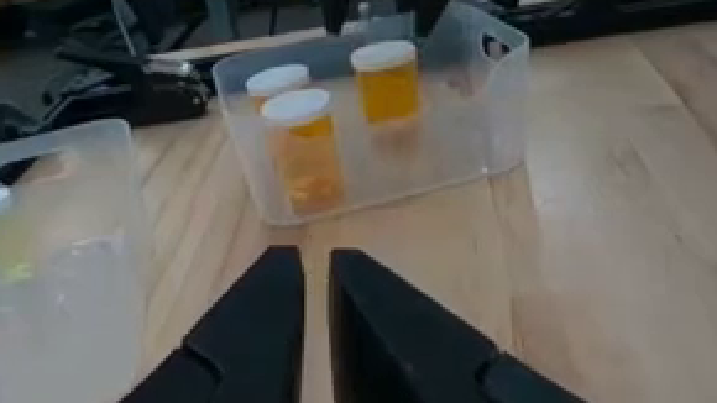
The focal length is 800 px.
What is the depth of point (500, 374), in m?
0.069
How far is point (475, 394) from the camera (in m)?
0.066
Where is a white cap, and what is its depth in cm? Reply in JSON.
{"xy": [302, 107], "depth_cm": 50.8}
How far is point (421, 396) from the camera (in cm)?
6.9
